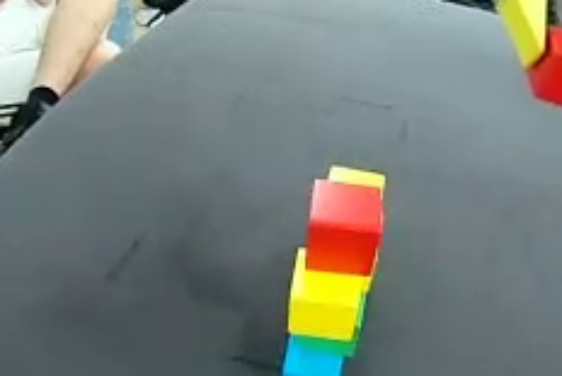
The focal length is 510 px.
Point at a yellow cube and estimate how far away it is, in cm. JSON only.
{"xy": [323, 299], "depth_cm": 22.0}
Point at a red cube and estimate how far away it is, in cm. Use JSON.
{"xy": [345, 229], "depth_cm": 21.1}
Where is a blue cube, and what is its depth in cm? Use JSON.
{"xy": [313, 372], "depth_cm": 26.0}
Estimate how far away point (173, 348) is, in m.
0.29
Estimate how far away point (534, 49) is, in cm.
22.8
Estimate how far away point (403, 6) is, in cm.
70.7
